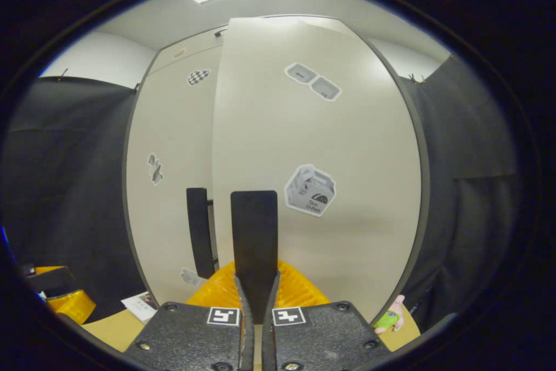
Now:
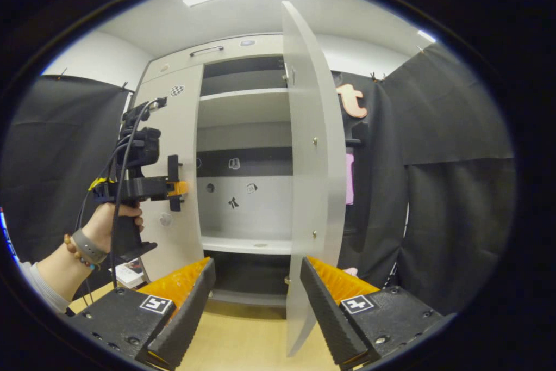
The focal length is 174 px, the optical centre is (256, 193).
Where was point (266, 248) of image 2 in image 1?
hidden
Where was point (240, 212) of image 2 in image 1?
hidden
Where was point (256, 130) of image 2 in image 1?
hidden
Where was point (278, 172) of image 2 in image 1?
hidden
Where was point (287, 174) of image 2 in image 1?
hidden
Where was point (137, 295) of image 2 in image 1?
on the gripper
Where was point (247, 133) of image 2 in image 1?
hidden
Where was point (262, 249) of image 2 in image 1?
hidden
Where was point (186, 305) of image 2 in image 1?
on the gripper
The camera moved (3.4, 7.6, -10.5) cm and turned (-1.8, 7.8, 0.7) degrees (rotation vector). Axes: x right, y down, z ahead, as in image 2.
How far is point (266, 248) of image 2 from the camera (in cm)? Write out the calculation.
In image 1: hidden, so can't triangulate
Depth ≈ 40.9 cm
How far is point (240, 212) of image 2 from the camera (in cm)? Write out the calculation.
In image 1: hidden, so can't triangulate
Depth ≈ 66.7 cm
